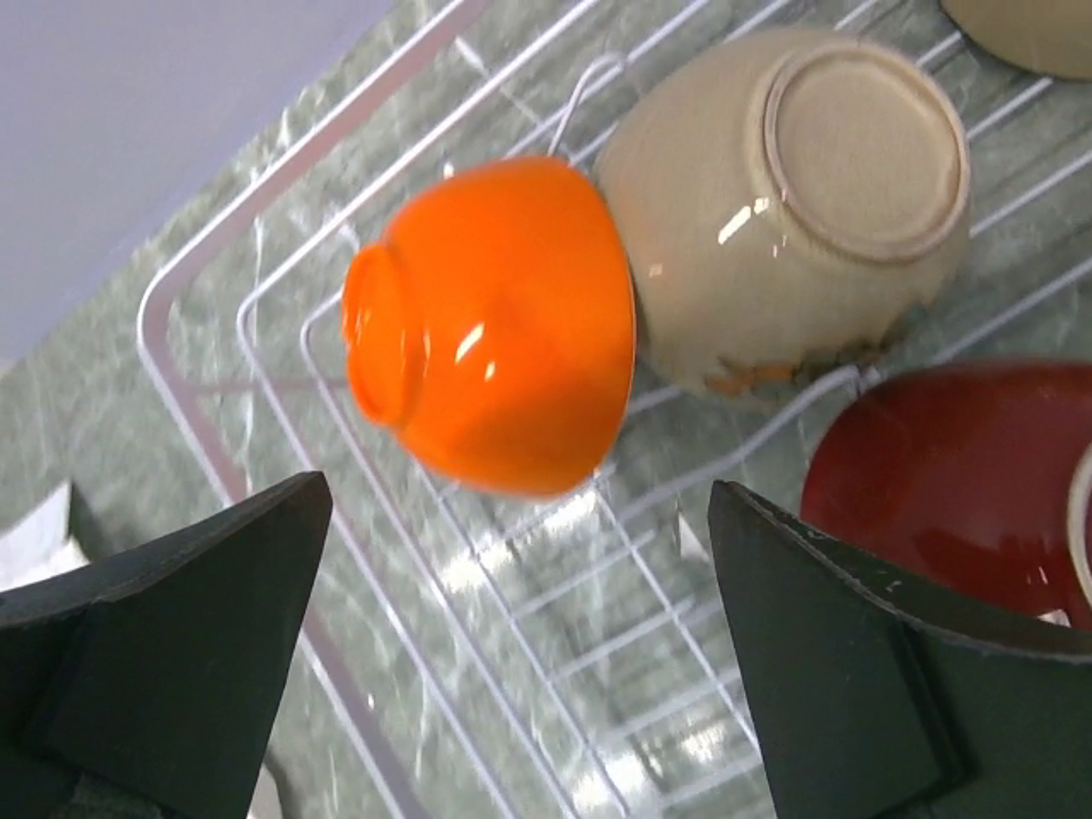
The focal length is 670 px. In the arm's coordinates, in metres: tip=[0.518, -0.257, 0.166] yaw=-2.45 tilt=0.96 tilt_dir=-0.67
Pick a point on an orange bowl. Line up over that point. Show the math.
Orange bowl: at (490, 323)
Going straight down, the gripper lands at: (577, 480)
Offset right in the picture ≈ -0.018 m
Offset up in the picture ≈ 0.045 m
Picture right, in the arm's axes = (cos(yaw), sin(yaw)) = (cos(-2.45), sin(-2.45)) = (-0.770, -0.638)
Picture up, in the arm's axes = (-sin(yaw), cos(yaw)) = (0.638, -0.770)
Move = offset right * picture right + offset up * picture up = -0.018 * (-0.770, -0.638) + 0.045 * (0.638, -0.770) = (0.043, -0.023) m
New position = tip + move = (0.518, -0.257) + (0.043, -0.023) = (0.561, -0.280) m
Length of the move = sqrt(0.043^2 + (-0.023)^2) = 0.049 m
Lined up to begin with (within 0.02 m)? 0.049 >= 0.02, so no
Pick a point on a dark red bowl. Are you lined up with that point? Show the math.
Dark red bowl: at (942, 473)
Going straight down, the gripper lands at: (577, 480)
Offset right in the picture ≈ 0.096 m
Offset up in the picture ≈ 0.005 m
Picture right, in the arm's axes = (cos(yaw), sin(yaw)) = (cos(-2.45), sin(-2.45)) = (-0.770, -0.638)
Picture up, in the arm's axes = (-sin(yaw), cos(yaw)) = (0.638, -0.770)
Move = offset right * picture right + offset up * picture up = 0.096 * (-0.770, -0.638) + 0.005 * (0.638, -0.770) = (-0.071, -0.065) m
New position = tip + move = (0.518, -0.257) + (-0.071, -0.065) = (0.447, -0.322) m
Length of the move = sqrt((-0.071)^2 + (-0.065)^2) = 0.096 m
Lined up (within 0.02 m)? 0.096 >= 0.02, so no
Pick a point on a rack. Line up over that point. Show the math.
Rack: at (514, 657)
Going straight down, the gripper lands at: (577, 480)
Offset right in the picture ≈ -0.050 m
Offset up in the picture ≈ -0.086 m
Picture right, in the arm's axes = (cos(yaw), sin(yaw)) = (cos(-2.45), sin(-2.45)) = (-0.770, -0.638)
Picture up, in the arm's axes = (-sin(yaw), cos(yaw)) = (0.638, -0.770)
Move = offset right * picture right + offset up * picture up = -0.050 * (-0.770, -0.638) + (-0.086) * (0.638, -0.770) = (-0.016, 0.098) m
New position = tip + move = (0.518, -0.257) + (-0.016, 0.098) = (0.502, -0.159) m
Length of the move = sqrt((-0.016)^2 + 0.098^2) = 0.099 m
Lined up to begin with (within 0.02 m)? 0.099 >= 0.02, so no
